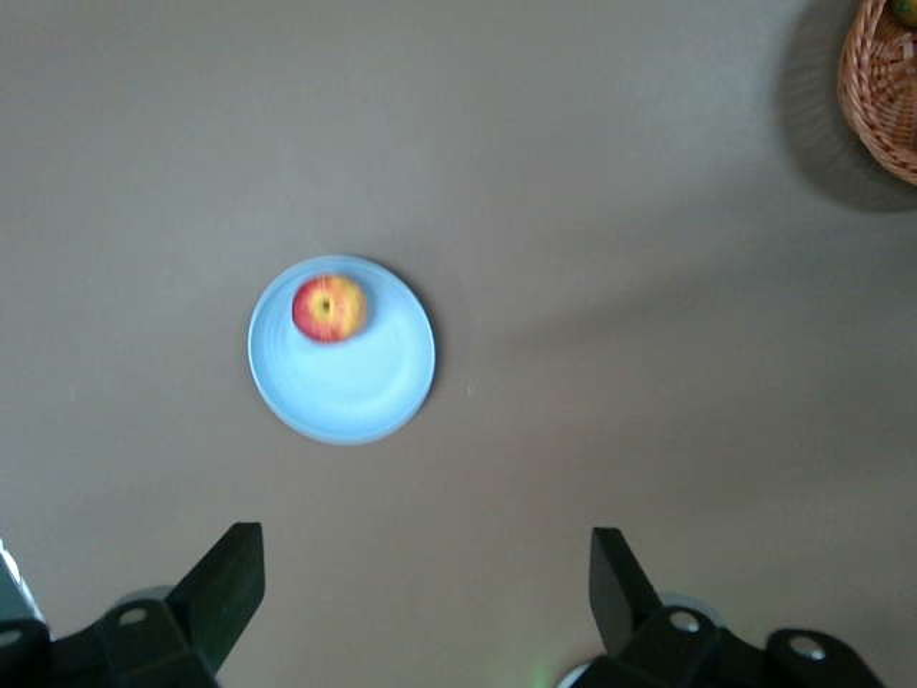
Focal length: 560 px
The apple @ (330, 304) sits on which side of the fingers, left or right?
left
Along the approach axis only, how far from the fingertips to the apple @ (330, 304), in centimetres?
38.5
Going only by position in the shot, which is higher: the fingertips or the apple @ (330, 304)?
the apple @ (330, 304)
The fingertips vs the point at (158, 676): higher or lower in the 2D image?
higher
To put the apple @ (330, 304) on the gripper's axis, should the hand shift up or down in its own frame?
up
